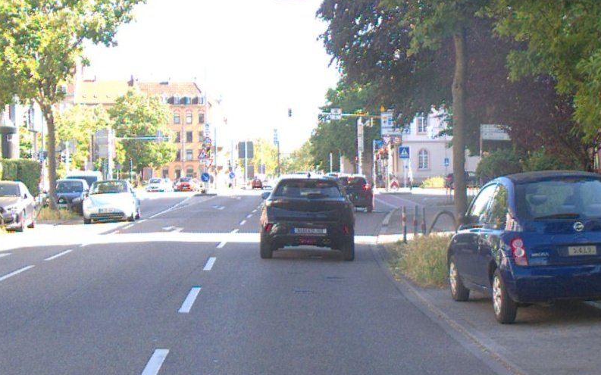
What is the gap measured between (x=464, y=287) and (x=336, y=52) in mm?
35315

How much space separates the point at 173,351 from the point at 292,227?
1112 cm

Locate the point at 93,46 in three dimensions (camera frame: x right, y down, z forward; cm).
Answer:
(-771, -502, 4554)

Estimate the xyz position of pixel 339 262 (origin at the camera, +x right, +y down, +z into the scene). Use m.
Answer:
(0.72, 1.29, 22.25)

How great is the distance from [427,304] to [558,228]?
2975 millimetres

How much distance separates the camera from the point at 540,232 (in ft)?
41.7

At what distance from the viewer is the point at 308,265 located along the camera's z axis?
70.1 feet

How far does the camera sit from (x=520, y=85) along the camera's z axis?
2615cm

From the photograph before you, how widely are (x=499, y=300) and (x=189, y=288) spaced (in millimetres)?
5361

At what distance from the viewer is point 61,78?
4474 cm

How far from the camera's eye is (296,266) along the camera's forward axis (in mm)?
20883

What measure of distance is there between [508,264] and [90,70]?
3386 centimetres

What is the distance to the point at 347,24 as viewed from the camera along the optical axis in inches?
1922

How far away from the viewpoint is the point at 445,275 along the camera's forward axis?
17.6 m

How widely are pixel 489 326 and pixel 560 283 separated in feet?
2.80

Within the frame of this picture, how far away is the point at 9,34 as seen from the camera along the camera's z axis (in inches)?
1235

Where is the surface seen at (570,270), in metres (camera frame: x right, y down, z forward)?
(2.75, 0.80, 12.52)

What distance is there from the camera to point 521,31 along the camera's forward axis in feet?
72.8
